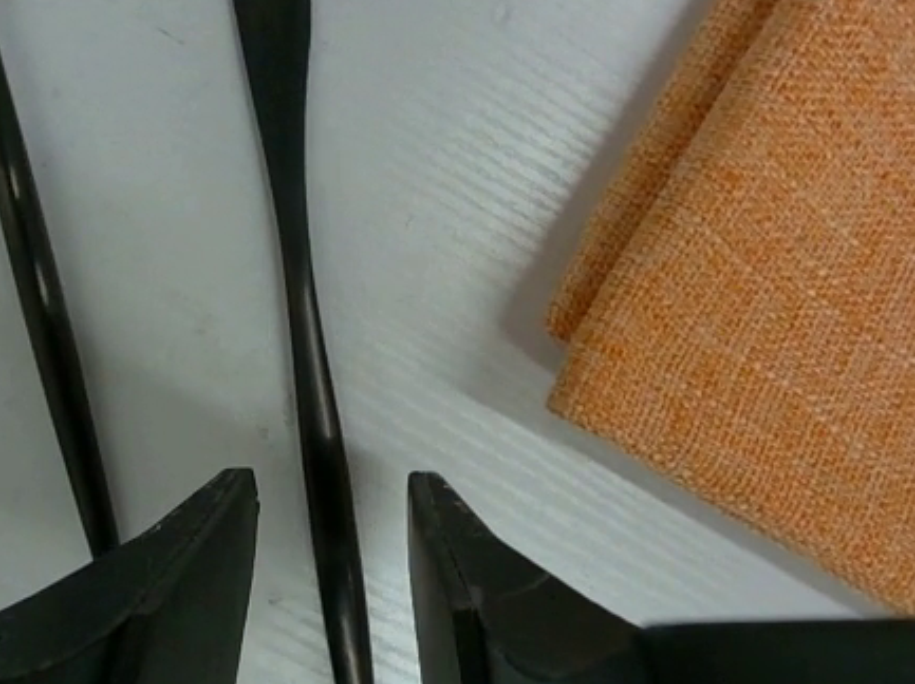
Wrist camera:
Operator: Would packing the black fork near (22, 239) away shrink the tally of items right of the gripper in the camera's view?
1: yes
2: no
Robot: 2
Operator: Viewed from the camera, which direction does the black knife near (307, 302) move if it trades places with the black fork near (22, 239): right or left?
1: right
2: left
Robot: 2
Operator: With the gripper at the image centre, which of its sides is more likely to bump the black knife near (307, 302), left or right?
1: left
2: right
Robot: 1
